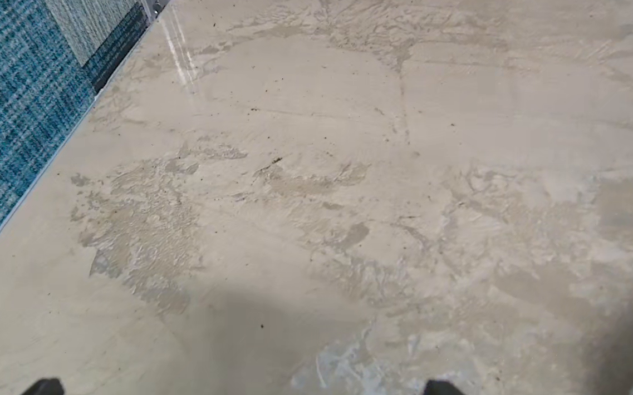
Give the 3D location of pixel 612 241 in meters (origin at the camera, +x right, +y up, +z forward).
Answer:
(0.138, -0.019, 0.211)

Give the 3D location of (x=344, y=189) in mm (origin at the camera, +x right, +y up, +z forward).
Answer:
(14, 5, 234)

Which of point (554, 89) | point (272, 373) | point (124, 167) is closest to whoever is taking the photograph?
point (272, 373)

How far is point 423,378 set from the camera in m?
0.175

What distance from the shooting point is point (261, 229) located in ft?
0.718

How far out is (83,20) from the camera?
1.140 ft

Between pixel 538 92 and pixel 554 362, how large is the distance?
16.4 centimetres

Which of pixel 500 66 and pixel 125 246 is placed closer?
pixel 125 246

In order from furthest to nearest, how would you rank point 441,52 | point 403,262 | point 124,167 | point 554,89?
point 441,52 → point 554,89 → point 124,167 → point 403,262

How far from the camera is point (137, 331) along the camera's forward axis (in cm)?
18.5

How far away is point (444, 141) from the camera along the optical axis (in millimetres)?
253

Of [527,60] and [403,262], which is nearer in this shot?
[403,262]

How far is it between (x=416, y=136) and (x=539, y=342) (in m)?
0.123

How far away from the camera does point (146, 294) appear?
0.646ft

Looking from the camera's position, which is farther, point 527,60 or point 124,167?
point 527,60

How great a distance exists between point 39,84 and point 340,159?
0.937 ft

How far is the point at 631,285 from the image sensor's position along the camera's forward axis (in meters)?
0.198

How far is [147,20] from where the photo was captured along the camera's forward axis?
43.0 cm

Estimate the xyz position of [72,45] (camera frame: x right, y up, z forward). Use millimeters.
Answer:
(-248, 145, 336)

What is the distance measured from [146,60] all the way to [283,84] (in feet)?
0.473

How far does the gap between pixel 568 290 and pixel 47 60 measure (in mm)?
415

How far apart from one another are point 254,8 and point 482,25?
20.3 centimetres

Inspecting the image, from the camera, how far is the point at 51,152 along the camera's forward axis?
32.2 centimetres
